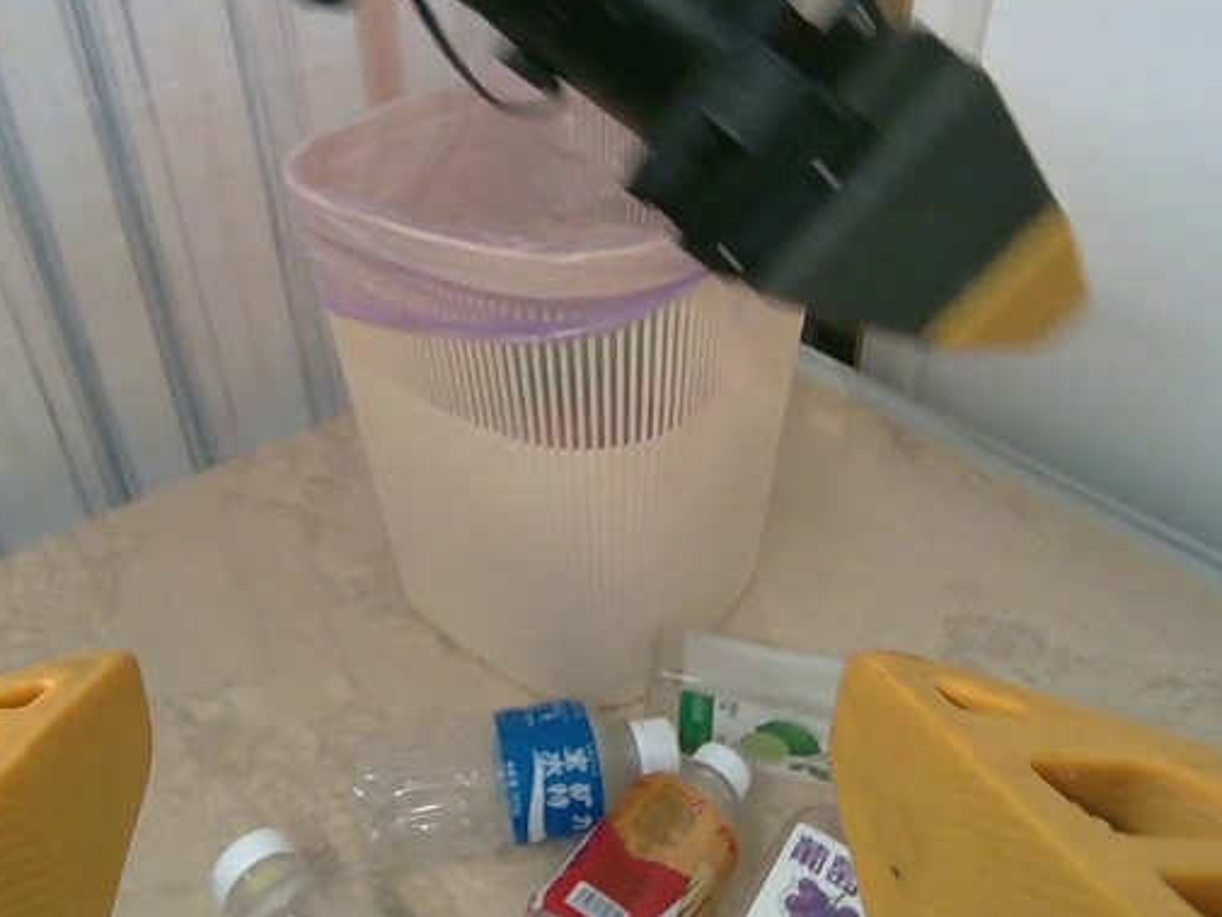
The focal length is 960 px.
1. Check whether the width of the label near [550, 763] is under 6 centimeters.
Yes
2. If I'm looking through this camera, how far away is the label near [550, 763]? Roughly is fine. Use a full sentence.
The label near [550, 763] lies at roughly 45 centimeters from the camera.
